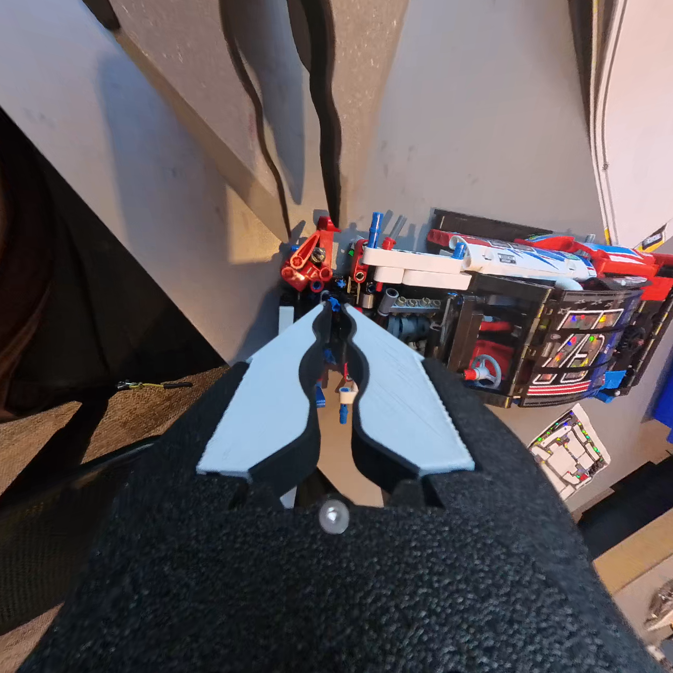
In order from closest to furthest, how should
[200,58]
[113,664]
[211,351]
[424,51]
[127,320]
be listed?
[113,664]
[200,58]
[424,51]
[127,320]
[211,351]

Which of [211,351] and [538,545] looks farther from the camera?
[211,351]

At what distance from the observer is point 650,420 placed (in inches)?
14.26

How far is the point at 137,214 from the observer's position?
14.2 centimetres

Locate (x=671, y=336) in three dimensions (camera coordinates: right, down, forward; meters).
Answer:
(0.360, 0.000, 0.304)

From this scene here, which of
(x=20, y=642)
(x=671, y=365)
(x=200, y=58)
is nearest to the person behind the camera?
(x=200, y=58)

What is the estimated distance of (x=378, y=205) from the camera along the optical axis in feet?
0.56

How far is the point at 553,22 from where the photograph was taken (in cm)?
15.9

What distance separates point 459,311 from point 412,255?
4.3cm

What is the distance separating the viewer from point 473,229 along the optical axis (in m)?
0.18

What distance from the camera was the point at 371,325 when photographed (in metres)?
0.12

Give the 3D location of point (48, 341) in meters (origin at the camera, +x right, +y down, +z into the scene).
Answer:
(-0.227, 0.004, 0.222)

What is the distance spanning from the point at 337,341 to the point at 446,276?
0.07m

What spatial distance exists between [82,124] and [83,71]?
0.02 metres

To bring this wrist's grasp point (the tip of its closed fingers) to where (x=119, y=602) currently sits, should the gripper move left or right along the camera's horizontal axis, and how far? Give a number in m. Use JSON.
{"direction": "left", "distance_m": 0.031}

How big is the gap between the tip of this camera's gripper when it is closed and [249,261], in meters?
0.06

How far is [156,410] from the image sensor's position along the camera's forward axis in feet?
2.85

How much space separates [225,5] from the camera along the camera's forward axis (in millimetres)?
61

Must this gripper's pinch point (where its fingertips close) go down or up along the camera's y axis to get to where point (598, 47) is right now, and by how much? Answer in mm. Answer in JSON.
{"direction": "up", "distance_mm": 150}

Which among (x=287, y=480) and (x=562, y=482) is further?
(x=562, y=482)

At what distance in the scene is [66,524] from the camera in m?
0.19

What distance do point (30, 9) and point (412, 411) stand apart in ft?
0.67

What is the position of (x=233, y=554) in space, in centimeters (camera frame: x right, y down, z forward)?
(-1.7, 3.6, 4.7)

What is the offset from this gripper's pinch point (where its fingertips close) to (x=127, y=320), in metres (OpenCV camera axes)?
(-0.178, 0.000, 0.089)

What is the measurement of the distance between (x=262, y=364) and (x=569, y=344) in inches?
6.72

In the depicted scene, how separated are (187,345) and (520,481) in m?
0.28

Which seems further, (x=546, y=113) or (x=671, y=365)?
(x=671, y=365)
